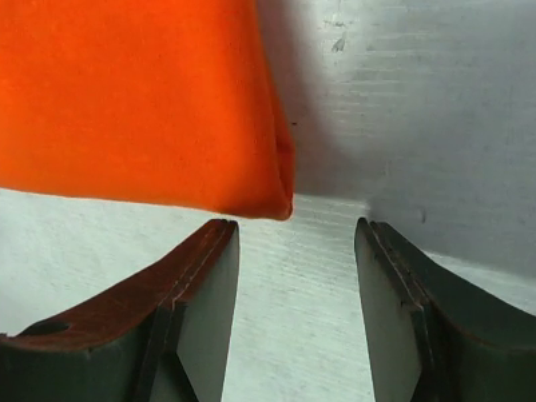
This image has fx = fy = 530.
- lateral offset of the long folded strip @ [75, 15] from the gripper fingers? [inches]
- Left: 2.3 in.
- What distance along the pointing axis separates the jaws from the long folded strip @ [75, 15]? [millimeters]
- Approximately 36 mm.
